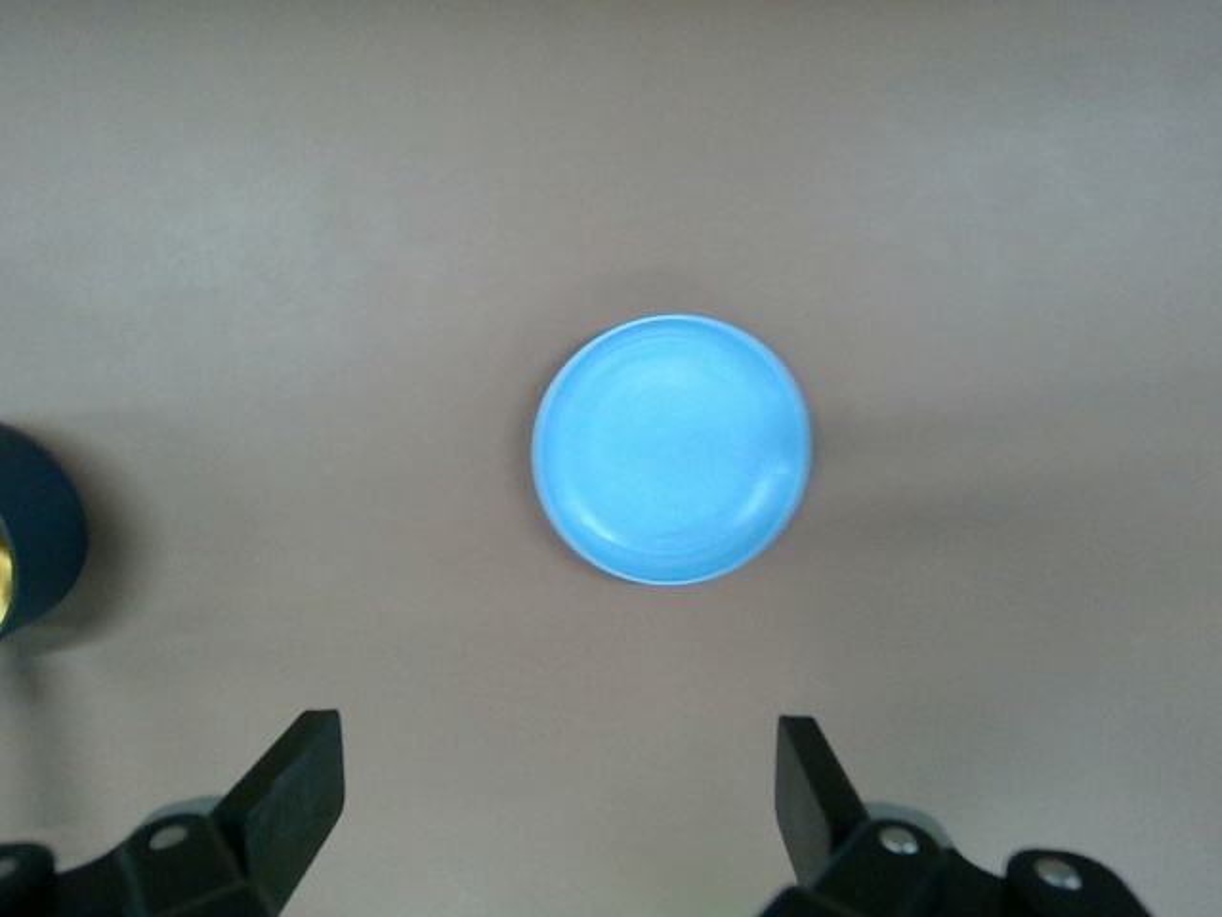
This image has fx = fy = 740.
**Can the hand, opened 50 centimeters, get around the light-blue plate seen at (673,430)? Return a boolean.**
true

